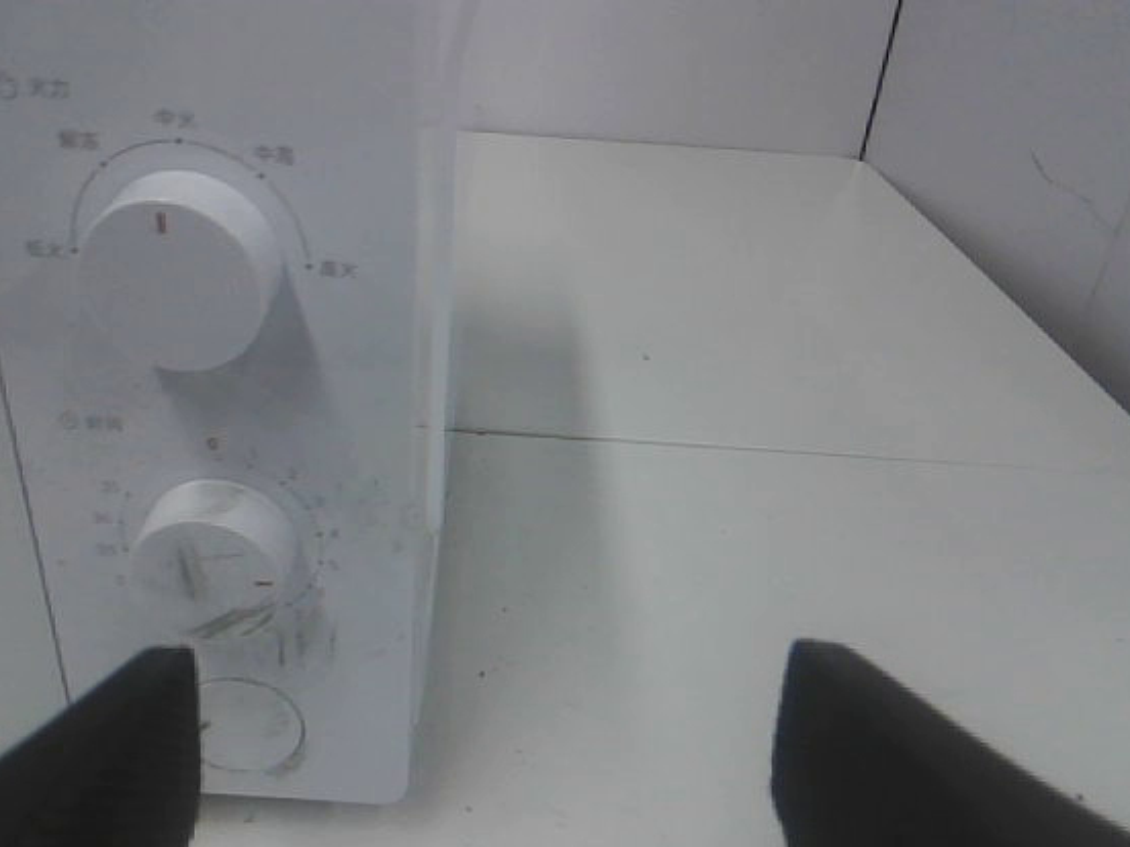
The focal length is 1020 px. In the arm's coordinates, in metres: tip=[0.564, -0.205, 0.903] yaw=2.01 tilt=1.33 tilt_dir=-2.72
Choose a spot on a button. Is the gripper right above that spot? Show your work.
Button: pixel (254, 721)
Where the gripper would land: below the image
Gap right in the image ≈ -0.051 m
Gap up in the image ≈ 0.111 m
Image right, in the arm's axes = (cos(yaw), sin(yaw)) = (cos(2.01), sin(2.01)) = (-0.425, 0.905)
Image up, in the arm's axes = (-sin(yaw), cos(yaw)) = (-0.905, -0.425)
Move = gap right × image right + gap up × image up = -0.051 × (-0.425, 0.905) + 0.111 × (-0.905, -0.425) = (-0.079, -0.093) m
New position = tip + move = (0.564, -0.205) + (-0.079, -0.093) = (0.485, -0.298) m
Distance to move = √((-0.079)² + (-0.093)²) = 0.122 m
Lined up (within 0.02 m)? 0.122 ≥ 0.02, so no
